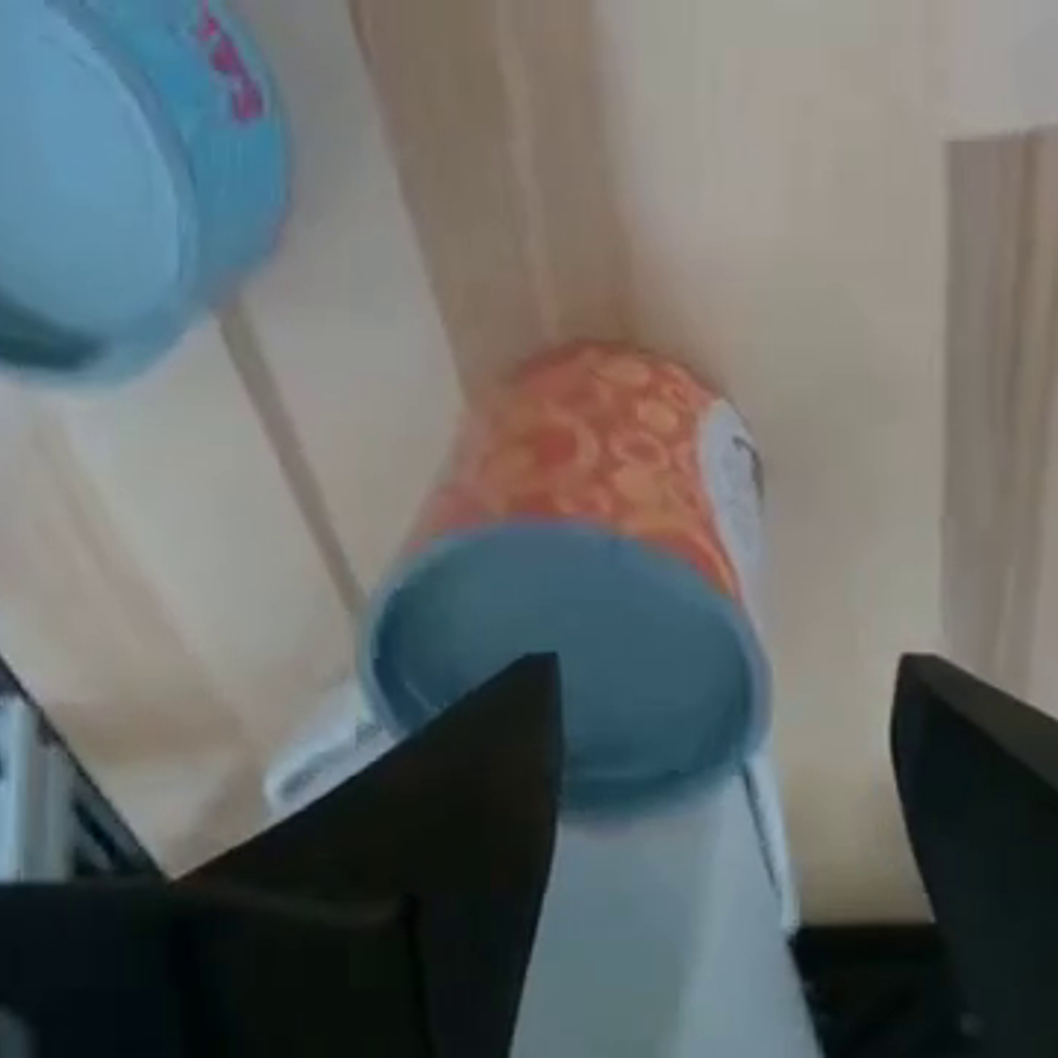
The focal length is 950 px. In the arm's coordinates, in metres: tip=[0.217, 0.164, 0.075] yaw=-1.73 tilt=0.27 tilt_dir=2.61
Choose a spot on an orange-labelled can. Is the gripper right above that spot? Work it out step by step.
Orange-labelled can: pixel (586, 589)
Where the gripper would land: (748, 374)
Gap right in the picture ≈ -0.023 m
Gap up in the picture ≈ -0.009 m
Picture right, in the arm's axes = (cos(yaw), sin(yaw)) = (cos(-1.73), sin(-1.73)) = (-0.159, -0.987)
Picture up, in the arm's axes = (-sin(yaw), cos(yaw)) = (0.987, -0.159)
Move = gap right · picture right + gap up · picture up = -0.023 · (-0.159, -0.987) + (-0.009) · (0.987, -0.159) = (-0.005, 0.024) m
Target = tip + move = (0.217, 0.164) + (-0.005, 0.024) = (0.212, 0.188) m
Distance to move = √((-0.005)² + 0.024²) = 0.025 m
Lined up (within 0.02 m)? 0.025 ≥ 0.02, so no
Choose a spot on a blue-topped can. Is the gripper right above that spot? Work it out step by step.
Blue-topped can: pixel (1, 163)
Where the gripper would land: (748, 374)
Gap right in the picture ≈ -0.115 m
Gap up in the picture ≈ 0.043 m
Picture right, in the arm's axes = (cos(yaw), sin(yaw)) = (cos(-1.73), sin(-1.73)) = (-0.159, -0.987)
Picture up, in the arm's axes = (-sin(yaw), cos(yaw)) = (0.987, -0.159)
Move = gap right · picture right + gap up · picture up = -0.115 · (-0.159, -0.987) + 0.043 · (0.987, -0.159) = (0.061, 0.107) m
Target = tip + move = (0.217, 0.164) + (0.061, 0.107) = (0.278, 0.271) m
Distance to move = √(0.061² + 0.107²) = 0.123 m
Lined up (within 0.02 m)? 0.123 ≥ 0.02, so no
